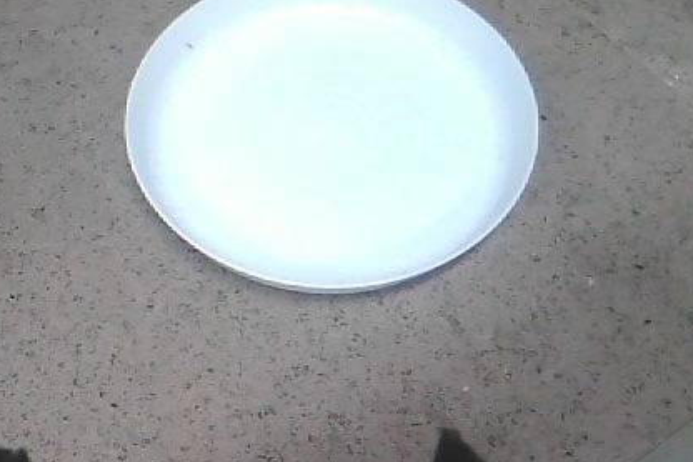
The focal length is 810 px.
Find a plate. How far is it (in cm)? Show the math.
Pixel: (334, 125)
Opposite edges: (125, 130), (537, 130)
Apparent span = 537 - 125 = 412 px
Real span ≈ 18.3 cm
Depth = focal length * real span / apparent span = 810 * 18.3 / 412 = 36.0 cm
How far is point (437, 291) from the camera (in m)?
0.34
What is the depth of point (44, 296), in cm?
35.1
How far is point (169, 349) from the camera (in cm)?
33.7
